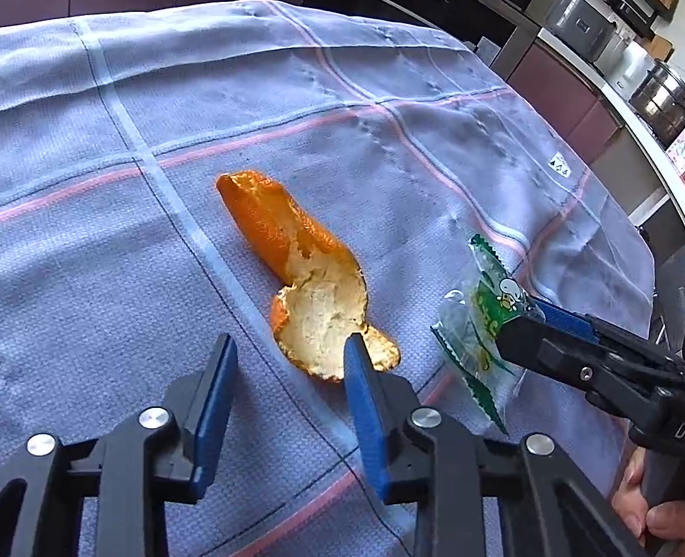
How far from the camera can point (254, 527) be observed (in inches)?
3.78

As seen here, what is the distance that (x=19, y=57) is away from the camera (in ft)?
0.419

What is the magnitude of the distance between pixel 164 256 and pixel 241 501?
0.287ft

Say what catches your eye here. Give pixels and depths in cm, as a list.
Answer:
- curled orange peel (305,281): 14.0 cm
- cloth-covered tabletop (3,231): 10.0 cm

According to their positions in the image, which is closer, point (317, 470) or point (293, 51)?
point (317, 470)

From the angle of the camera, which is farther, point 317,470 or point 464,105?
point 464,105

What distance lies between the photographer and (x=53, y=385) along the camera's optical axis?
89mm

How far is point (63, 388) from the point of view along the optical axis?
9.0 cm

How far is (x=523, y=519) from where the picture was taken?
0.200 ft

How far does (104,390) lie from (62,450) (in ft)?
0.128

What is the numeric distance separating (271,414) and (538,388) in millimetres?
140

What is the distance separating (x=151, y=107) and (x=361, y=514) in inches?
7.79

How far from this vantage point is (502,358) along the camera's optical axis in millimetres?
152

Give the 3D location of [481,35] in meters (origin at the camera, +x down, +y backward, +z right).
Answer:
(-0.851, -1.136, 0.535)

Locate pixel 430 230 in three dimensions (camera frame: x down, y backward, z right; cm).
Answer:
(-2.5, -20.1, 4.7)

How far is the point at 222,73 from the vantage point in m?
0.195

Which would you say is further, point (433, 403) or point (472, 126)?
point (472, 126)

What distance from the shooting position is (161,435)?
0.071 metres
